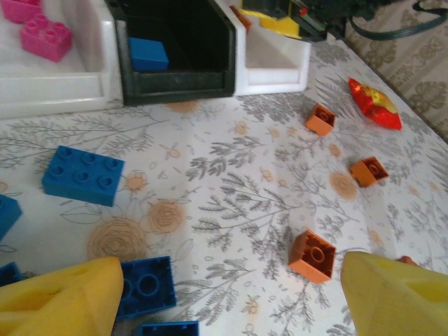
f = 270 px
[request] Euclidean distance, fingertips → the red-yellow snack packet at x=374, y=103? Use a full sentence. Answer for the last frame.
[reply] The red-yellow snack packet at x=374, y=103 is located 44.2 centimetres from the end effector's fingertips.
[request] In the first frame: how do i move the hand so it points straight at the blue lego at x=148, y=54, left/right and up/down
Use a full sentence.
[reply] Getting the TCP in line with the blue lego at x=148, y=54 takes 7.9 centimetres to the left and 5.6 centimetres up.
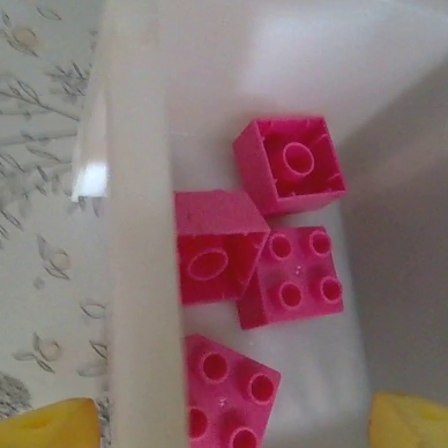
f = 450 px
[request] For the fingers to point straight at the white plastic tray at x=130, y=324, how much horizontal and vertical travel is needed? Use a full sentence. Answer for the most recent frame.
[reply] In its own frame, the gripper should go toward the white plastic tray at x=130, y=324 by 1.7 centimetres to the left and 3.0 centimetres up.
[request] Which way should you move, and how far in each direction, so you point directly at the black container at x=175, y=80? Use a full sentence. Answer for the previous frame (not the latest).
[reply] The sideways and vertical offset from the gripper's axis to the black container at x=175, y=80 is 5.0 centimetres to the left and 3.4 centimetres up.
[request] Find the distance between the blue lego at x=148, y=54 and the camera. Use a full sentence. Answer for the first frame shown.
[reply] The depth of the blue lego at x=148, y=54 is 26.7 centimetres.
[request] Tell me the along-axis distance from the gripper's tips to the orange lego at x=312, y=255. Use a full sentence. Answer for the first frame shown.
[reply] The fingertips would draw even with the orange lego at x=312, y=255 after a forward move of 10.4 centimetres.
